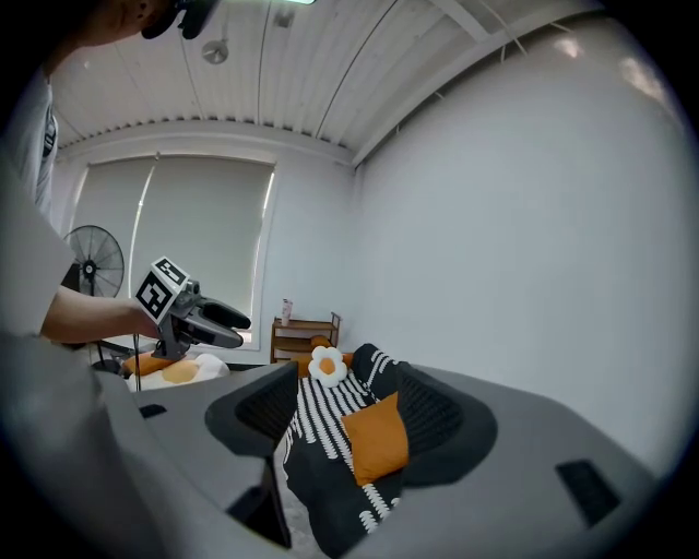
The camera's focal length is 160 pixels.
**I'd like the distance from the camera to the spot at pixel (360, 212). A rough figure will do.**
approximately 185 centimetres

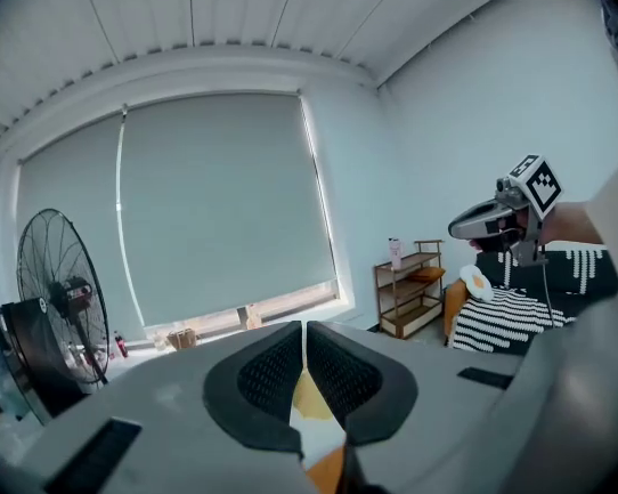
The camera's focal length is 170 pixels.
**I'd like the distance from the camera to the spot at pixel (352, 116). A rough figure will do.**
approximately 146 centimetres

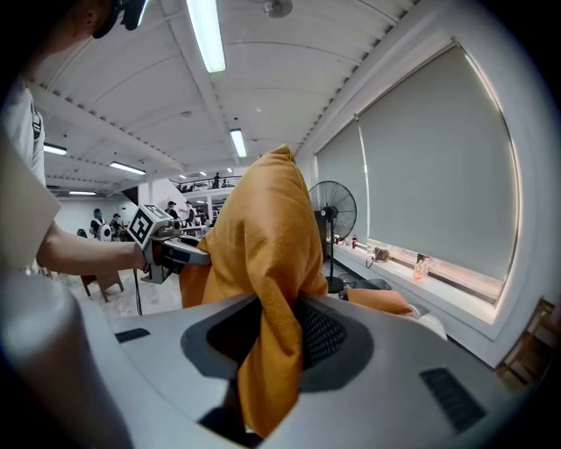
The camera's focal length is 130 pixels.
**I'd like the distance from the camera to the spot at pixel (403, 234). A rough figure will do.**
approximately 117 centimetres

